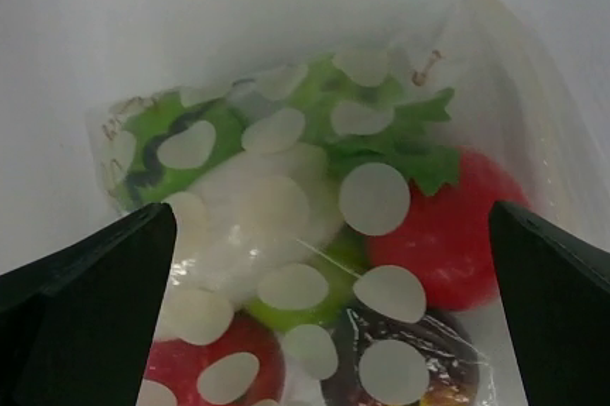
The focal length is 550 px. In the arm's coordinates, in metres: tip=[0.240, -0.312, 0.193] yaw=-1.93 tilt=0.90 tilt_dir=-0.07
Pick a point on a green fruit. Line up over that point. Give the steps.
Green fruit: pixel (151, 181)
Where the gripper would land: (399, 190)
Error right in the picture ≈ -0.110 m
Error up in the picture ≈ 0.003 m
Picture right, in the arm's axes = (cos(yaw), sin(yaw)) = (cos(-1.93), sin(-1.93)) = (-0.352, -0.936)
Picture up, in the arm's axes = (-sin(yaw), cos(yaw)) = (0.936, -0.352)
Move = error right · picture right + error up · picture up = -0.110 · (-0.352, -0.936) + 0.003 · (0.936, -0.352) = (0.042, 0.102) m
Goal = tip + move = (0.240, -0.312) + (0.042, 0.102) = (0.282, -0.210) m
Distance to move = √(0.042² + 0.102²) = 0.110 m
Lined up to begin with (within 0.02 m)? 0.110 ≥ 0.02, so no
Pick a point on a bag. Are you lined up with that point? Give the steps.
Bag: pixel (333, 181)
Where the gripper would land: (399, 190)
Error right in the picture ≈ -0.024 m
Error up in the picture ≈ 0.004 m
Picture right, in the arm's axes = (cos(yaw), sin(yaw)) = (cos(-1.93), sin(-1.93)) = (-0.352, -0.936)
Picture up, in the arm's axes = (-sin(yaw), cos(yaw)) = (0.936, -0.352)
Move = error right · picture right + error up · picture up = -0.024 · (-0.352, -0.936) + 0.004 · (0.936, -0.352) = (0.012, 0.021) m
Goal = tip + move = (0.240, -0.312) + (0.012, 0.021) = (0.252, -0.291) m
Distance to move = √(0.012² + 0.021²) = 0.024 m
Lined up (within 0.02 m)? 0.024 ≥ 0.02, so no
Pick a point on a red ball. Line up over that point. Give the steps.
Red ball: pixel (439, 243)
Where the gripper would land: (399, 190)
Error right in the picture ≈ 0.014 m
Error up in the picture ≈ -0.024 m
Picture right, in the arm's axes = (cos(yaw), sin(yaw)) = (cos(-1.93), sin(-1.93)) = (-0.352, -0.936)
Picture up, in the arm's axes = (-sin(yaw), cos(yaw)) = (0.936, -0.352)
Move = error right · picture right + error up · picture up = 0.014 · (-0.352, -0.936) + (-0.024) · (0.936, -0.352) = (-0.027, -0.005) m
Goal = tip + move = (0.240, -0.312) + (-0.027, -0.005) = (0.213, -0.317) m
Distance to move = √((-0.027)² + (-0.005)²) = 0.027 m
Lined up to begin with (within 0.02 m)? 0.027 ≥ 0.02, so no
